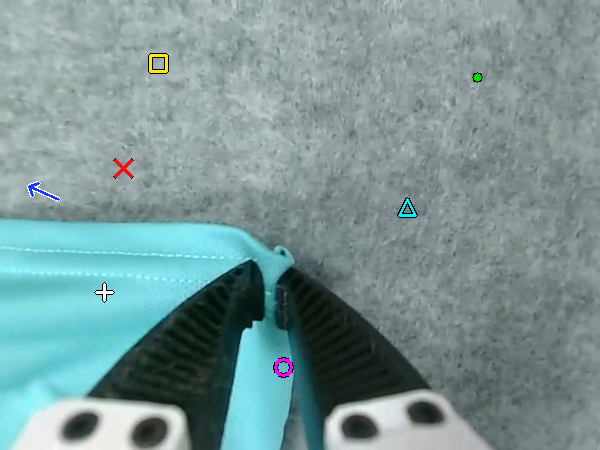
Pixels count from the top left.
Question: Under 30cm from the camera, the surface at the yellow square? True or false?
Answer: True

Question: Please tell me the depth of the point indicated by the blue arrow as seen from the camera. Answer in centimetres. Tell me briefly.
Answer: Estimated at 13.7cm.

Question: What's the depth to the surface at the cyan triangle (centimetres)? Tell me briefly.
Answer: Depth: 14.3cm.

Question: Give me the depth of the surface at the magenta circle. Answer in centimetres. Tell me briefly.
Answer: Maybe 13.7cm.

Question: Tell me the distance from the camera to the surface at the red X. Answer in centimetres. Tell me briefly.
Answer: It's roughly 13.7cm from the lens.

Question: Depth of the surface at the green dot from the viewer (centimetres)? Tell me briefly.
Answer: 13.9cm or so.

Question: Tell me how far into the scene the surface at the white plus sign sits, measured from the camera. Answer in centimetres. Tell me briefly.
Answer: 13.4cm, roughly.

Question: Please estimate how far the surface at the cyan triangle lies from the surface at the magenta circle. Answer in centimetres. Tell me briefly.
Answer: 6.6cm

